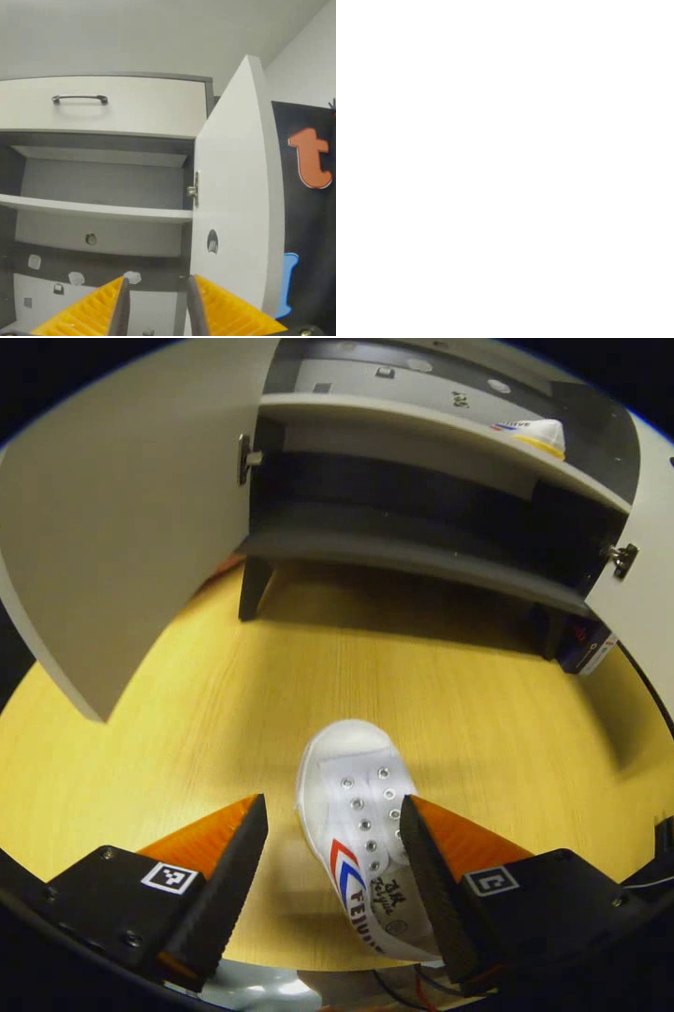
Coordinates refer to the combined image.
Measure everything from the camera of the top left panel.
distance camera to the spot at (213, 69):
230.3 cm
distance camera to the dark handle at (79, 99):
43.8 cm
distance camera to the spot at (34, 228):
62.4 cm
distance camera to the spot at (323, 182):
79.9 cm
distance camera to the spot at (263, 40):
184.5 cm
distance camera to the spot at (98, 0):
138.8 cm
